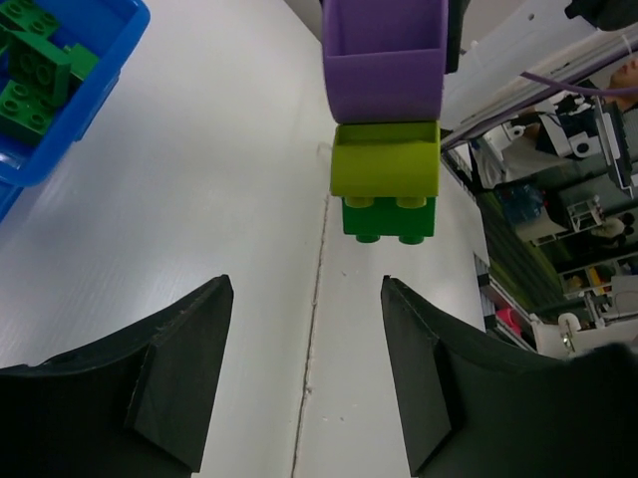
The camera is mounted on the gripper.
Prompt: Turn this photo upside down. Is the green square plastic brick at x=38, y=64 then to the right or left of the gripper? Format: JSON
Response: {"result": "right"}

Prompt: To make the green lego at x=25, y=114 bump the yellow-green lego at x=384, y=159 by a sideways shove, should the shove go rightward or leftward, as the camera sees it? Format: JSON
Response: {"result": "rightward"}

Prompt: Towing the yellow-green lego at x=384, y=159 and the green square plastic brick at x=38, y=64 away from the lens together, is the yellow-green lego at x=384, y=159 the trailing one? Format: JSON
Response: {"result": "yes"}

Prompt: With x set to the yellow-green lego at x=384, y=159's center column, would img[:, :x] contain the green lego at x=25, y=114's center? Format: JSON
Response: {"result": "yes"}

